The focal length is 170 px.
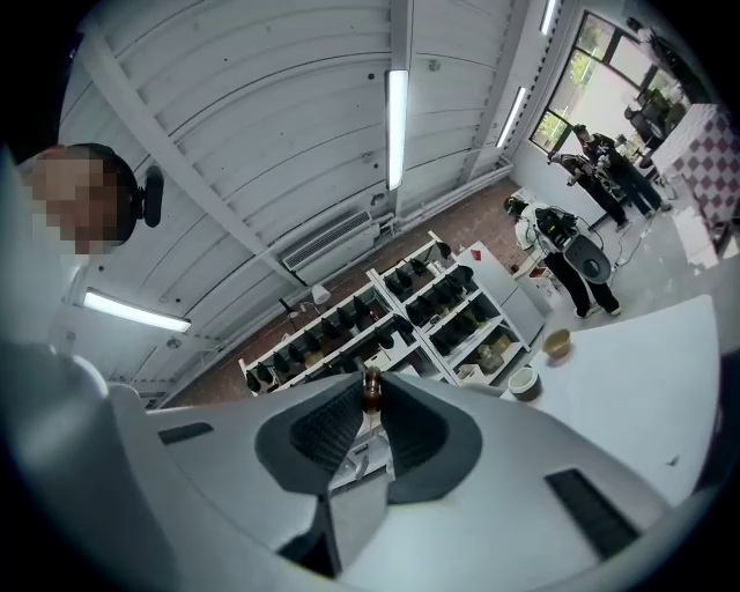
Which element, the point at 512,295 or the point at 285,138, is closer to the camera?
the point at 285,138

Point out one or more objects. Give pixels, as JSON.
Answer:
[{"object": "spoon", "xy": [371, 398]}]

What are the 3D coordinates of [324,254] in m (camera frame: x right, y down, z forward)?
(-0.755, -0.615, 2.717)

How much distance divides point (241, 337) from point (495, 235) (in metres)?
6.02

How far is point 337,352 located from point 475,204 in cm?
465.2

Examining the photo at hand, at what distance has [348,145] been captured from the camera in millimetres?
1733

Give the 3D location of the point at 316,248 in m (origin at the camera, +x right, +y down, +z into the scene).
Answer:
(-0.826, -0.678, 2.510)

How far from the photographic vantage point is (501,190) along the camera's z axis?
3.94 m

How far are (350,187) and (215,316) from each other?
3.29 m

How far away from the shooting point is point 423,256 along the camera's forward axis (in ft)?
8.78

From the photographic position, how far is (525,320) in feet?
7.13

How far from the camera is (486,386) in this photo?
0.82 metres

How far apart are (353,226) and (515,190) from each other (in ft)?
16.90

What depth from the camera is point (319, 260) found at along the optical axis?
2.74 m

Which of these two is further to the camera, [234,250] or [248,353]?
[248,353]

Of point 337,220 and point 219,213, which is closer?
point 219,213

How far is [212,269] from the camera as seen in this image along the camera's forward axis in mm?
1946

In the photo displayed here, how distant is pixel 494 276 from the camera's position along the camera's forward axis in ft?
7.83
